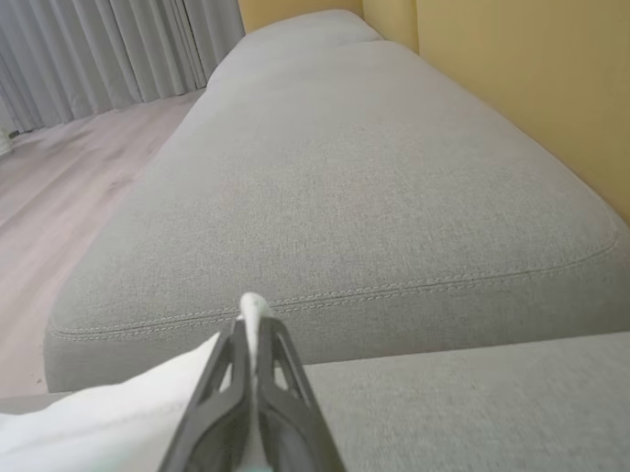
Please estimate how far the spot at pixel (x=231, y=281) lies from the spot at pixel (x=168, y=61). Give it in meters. 3.325 meters.
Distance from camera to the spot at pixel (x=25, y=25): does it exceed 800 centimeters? No.
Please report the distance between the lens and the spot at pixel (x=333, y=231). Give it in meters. 0.414 meters.
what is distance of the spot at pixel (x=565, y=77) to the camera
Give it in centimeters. 56.0 centimeters.
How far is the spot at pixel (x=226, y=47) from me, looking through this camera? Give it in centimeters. 328.5 centimeters.
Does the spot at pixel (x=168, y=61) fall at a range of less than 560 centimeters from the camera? Yes.
